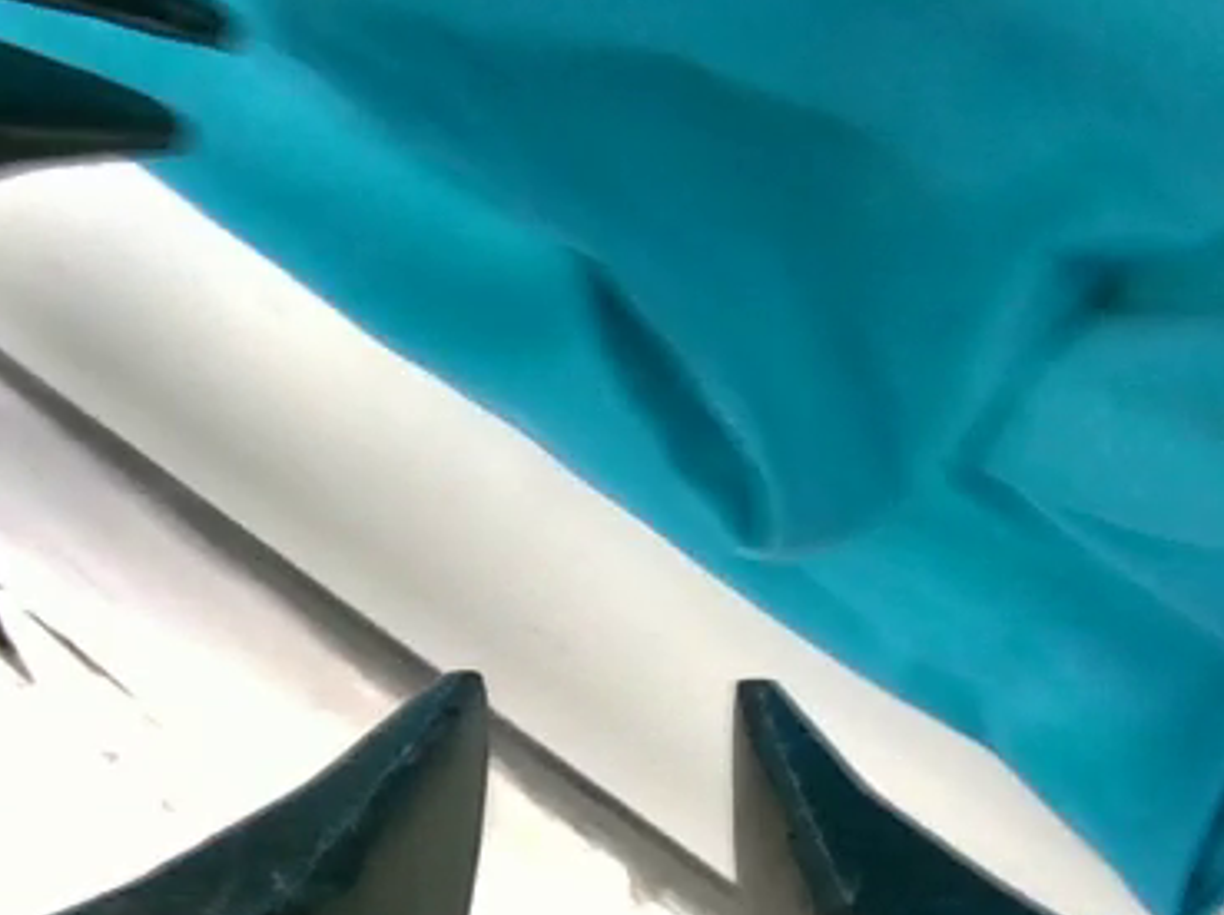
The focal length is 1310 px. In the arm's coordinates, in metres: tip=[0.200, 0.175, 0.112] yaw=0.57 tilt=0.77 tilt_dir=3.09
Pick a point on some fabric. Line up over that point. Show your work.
Fabric: at (874, 147)
Going straight down, the gripper lands at: (962, 465)
Offset right in the image ~ -0.025 m
Offset up in the image ~ 0.047 m
Image right, in the arm's axes = (cos(yaw), sin(yaw)) = (cos(0.57), sin(0.57)) = (0.842, 0.540)
Image up, in the arm's axes = (-sin(yaw), cos(yaw)) = (-0.540, 0.842)
Move = offset right * image right + offset up * image up = -0.025 * (0.842, 0.540) + 0.047 * (-0.540, 0.842) = (-0.046, 0.026) m
Target = tip + move = (0.200, 0.175) + (-0.046, 0.026) = (0.154, 0.201) m
Distance to move = sqrt((-0.046)**2 + 0.026**2) = 0.053 m
Lined up to begin with (within 0.02 m)? 0.053 >= 0.02, so no
